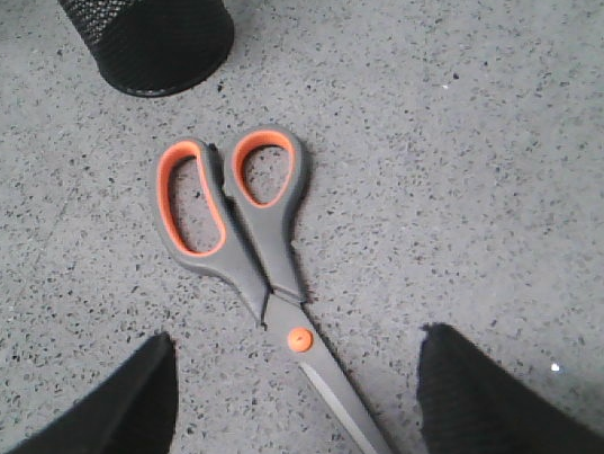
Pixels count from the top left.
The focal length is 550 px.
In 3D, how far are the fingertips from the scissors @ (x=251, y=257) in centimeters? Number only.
12.8
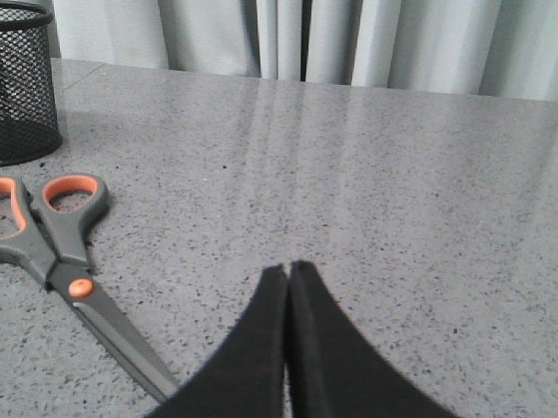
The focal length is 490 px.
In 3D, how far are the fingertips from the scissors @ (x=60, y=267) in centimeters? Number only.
16.4
